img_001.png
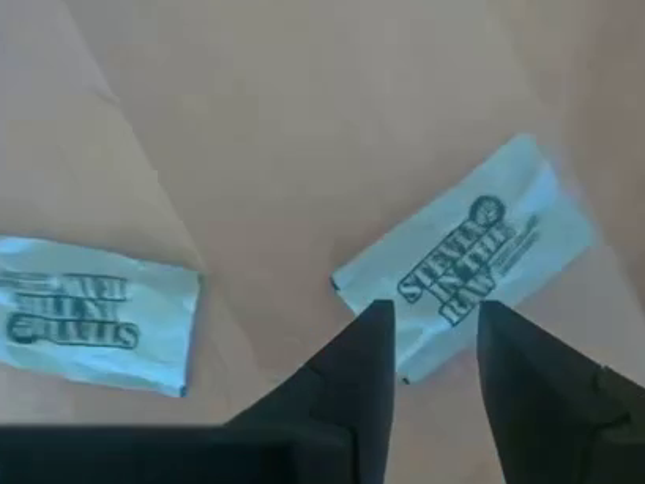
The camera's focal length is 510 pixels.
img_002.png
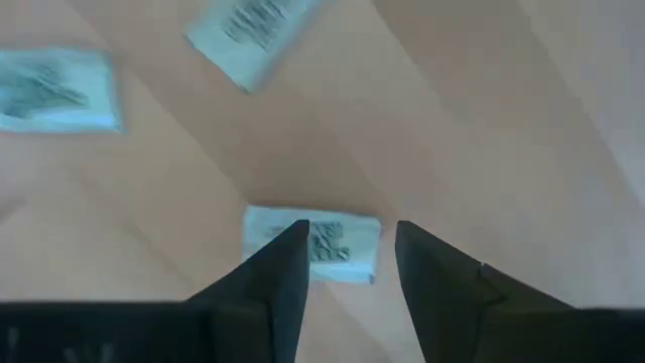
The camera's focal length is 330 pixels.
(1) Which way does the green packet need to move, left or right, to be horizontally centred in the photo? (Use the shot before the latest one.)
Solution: Right
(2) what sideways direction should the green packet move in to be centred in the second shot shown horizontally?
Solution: Right
